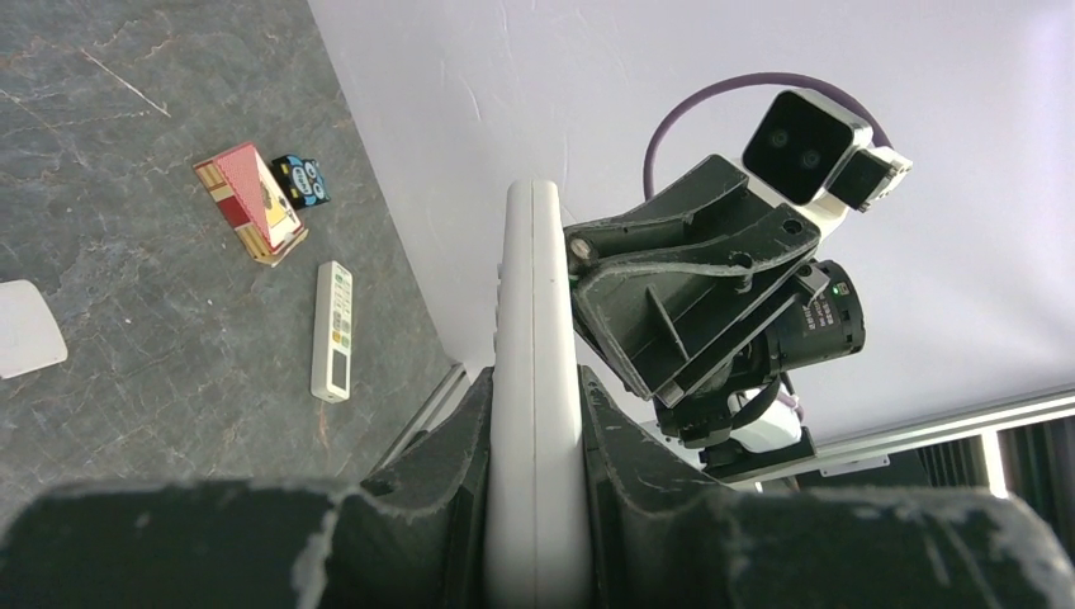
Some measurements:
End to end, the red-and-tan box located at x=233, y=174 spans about 10 centimetres.
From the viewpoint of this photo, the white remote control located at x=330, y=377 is 52 centimetres away.
